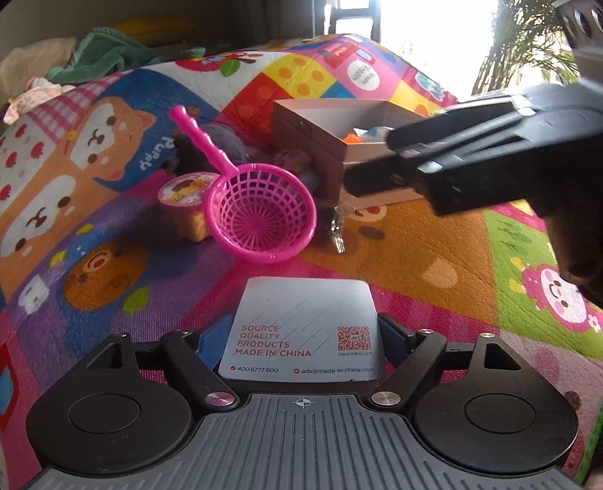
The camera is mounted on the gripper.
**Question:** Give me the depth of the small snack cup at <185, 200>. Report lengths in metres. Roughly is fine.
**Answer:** ~0.19 metres.

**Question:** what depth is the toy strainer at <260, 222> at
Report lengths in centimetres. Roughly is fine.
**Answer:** ~22 centimetres.

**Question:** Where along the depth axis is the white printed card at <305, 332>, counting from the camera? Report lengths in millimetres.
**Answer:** ~131 millimetres.

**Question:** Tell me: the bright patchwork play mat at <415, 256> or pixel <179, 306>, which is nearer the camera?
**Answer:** Pixel <179, 306>.

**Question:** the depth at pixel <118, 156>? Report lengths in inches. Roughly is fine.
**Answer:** ~13 inches.

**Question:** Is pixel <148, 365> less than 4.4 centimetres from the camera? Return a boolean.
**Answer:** False

